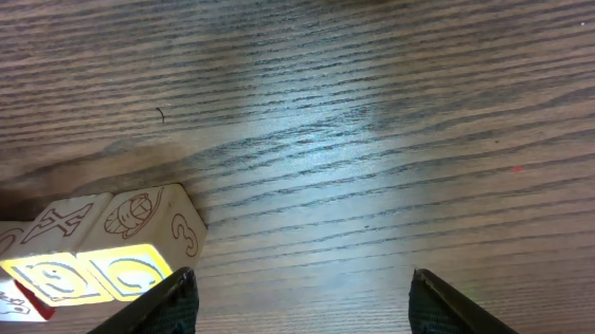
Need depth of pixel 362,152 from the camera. Roughly 0.123 m.
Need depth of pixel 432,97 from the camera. Roughly 0.109 m.
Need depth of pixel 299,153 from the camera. Roughly 0.124 m.
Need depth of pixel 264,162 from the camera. Roughly 0.127 m.
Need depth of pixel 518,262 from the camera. Roughly 0.157 m.
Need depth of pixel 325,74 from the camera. Roughly 0.106 m.
